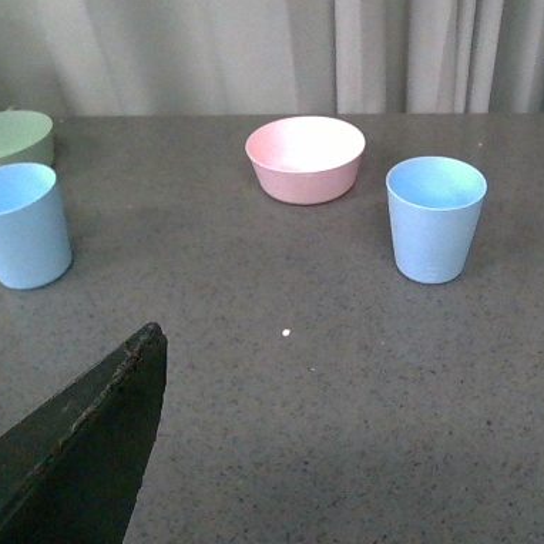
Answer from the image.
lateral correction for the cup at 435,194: right
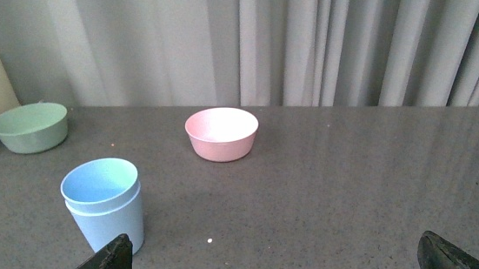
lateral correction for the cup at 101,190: left
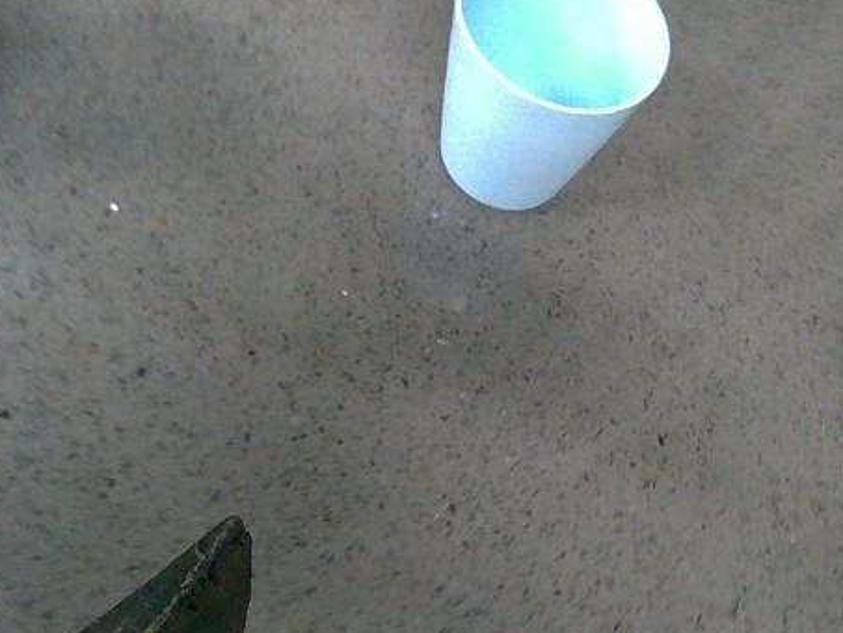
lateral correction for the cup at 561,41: right
